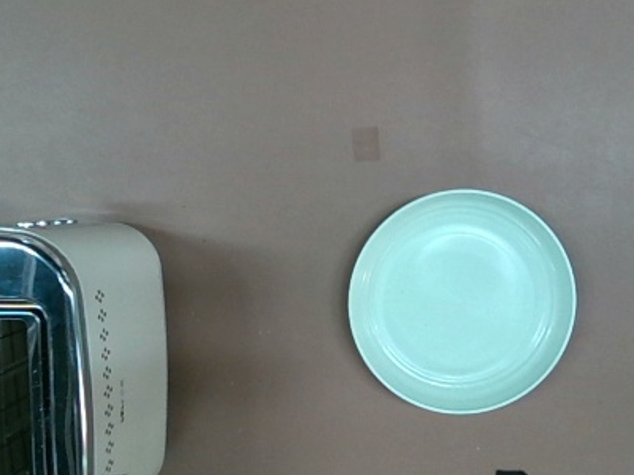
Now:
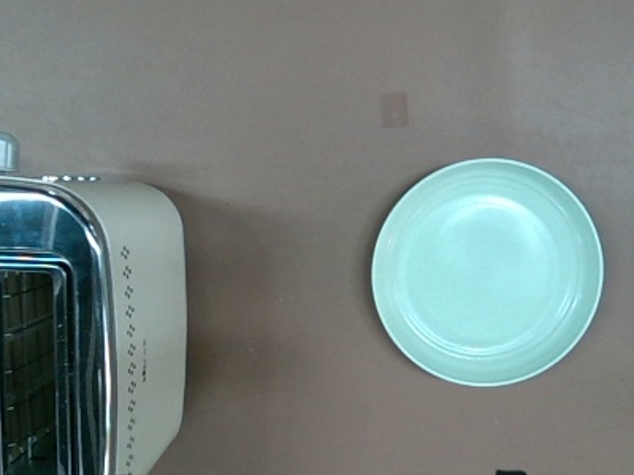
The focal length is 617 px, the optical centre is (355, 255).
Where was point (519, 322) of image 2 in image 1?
[496, 349]
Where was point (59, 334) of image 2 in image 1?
[34, 380]
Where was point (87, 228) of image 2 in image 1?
[60, 274]
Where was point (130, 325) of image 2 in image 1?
[106, 367]
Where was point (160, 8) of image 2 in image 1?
[135, 52]
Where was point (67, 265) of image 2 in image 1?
[40, 311]
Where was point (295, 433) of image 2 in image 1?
[278, 466]
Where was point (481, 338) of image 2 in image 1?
[459, 365]
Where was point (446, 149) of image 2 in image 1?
[418, 181]
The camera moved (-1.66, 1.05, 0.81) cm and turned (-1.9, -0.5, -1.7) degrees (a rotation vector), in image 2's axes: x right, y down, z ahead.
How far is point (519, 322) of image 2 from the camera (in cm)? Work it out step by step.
In image 1: (496, 349)
Lens distortion: small
With the camera's turn undone = (496, 349) rotated by (1.9, 0.5, 1.7) degrees = (498, 333)
Disparity in x = 498 − 519 = -21 px
Pixels from centre = 498 − 355 = 143 px
Depth = (focal length × move right − pixels from centre × move ahead) / disparity = (617 × (-1.66) − 143 × 0.81) / (-21) = (-1024.22 − 115.83) / (-21) = -1140.05 / (-21) = 54.3 cm
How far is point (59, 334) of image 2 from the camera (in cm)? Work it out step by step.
In image 1: (34, 380)
Lens distortion: small
With the camera's turn undone = (34, 380) rotated by (1.9, 0.5, 1.7) degrees = (39, 349)
Disparity in x = 39 − 59 = -20 px
Pixels from centre = 39 − 355 = -316 px
Depth = (focal length × move right − pixels from centre × move ahead) / disparity = (617 × (-1.66) − (-316) × 0.81) / (-20) = (-1024.22 − (-255.96)) / (-20) = -768.26 / (-20) = 38.4 cm
